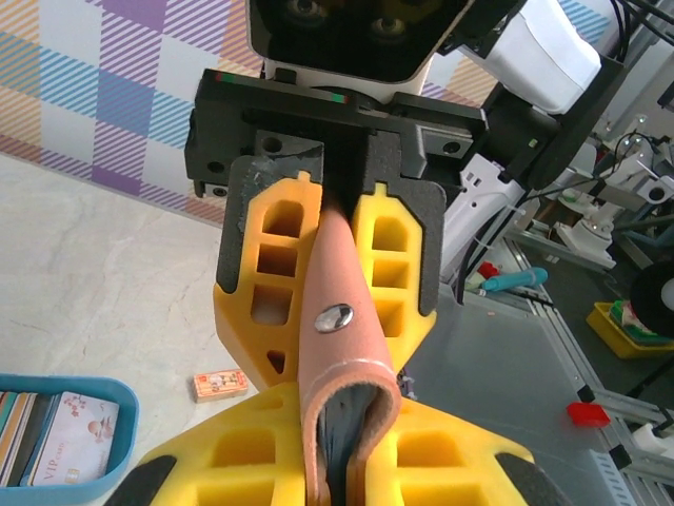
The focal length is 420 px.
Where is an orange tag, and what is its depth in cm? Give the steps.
Pixel: (219, 385)
Edges: (218, 371), (223, 397)
Apparent size = sqrt((223 - 218)^2 + (397 - 371)^2) = 26 px
True size: about 3.1 cm
Depth = focal length * true size / apparent size = 420 * 3.1 / 26 = 50.1 cm
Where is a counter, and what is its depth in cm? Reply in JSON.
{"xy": [95, 284], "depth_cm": 53.4}
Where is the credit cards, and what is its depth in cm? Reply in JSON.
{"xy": [63, 422], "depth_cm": 37.3}
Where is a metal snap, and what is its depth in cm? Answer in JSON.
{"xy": [334, 316], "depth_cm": 6.3}
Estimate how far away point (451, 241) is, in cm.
45.7
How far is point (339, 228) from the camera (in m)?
0.109
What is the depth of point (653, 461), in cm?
65.2
